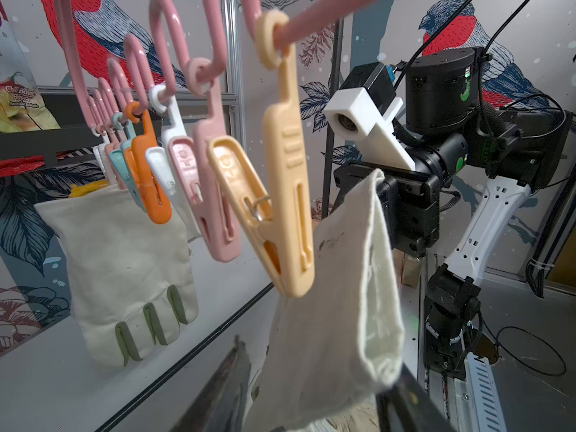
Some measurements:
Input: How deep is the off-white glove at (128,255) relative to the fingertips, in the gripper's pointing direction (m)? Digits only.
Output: 0.178
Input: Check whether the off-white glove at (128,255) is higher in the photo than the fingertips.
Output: yes
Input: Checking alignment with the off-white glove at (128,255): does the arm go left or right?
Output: left
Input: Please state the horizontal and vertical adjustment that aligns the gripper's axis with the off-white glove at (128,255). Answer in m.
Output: 0.219 left / 0.091 down
